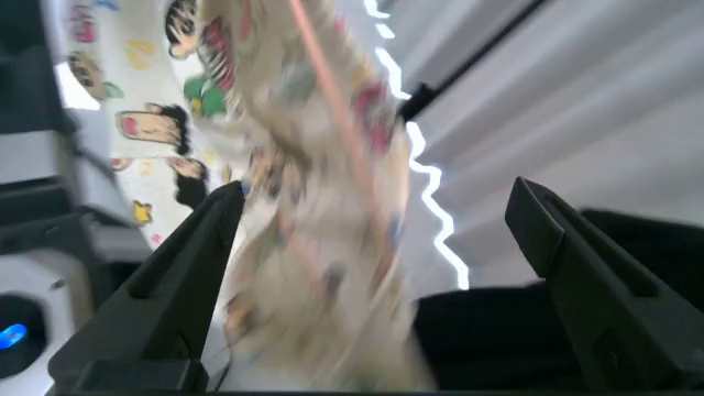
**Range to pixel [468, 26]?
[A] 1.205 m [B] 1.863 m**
A

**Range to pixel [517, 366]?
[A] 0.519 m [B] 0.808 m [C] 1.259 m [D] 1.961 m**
A

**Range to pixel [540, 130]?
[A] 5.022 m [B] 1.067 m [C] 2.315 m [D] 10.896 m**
B

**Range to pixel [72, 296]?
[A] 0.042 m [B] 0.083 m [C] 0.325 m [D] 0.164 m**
C

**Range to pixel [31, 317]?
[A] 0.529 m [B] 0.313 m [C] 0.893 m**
B

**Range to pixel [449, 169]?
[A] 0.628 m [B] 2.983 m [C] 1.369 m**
C

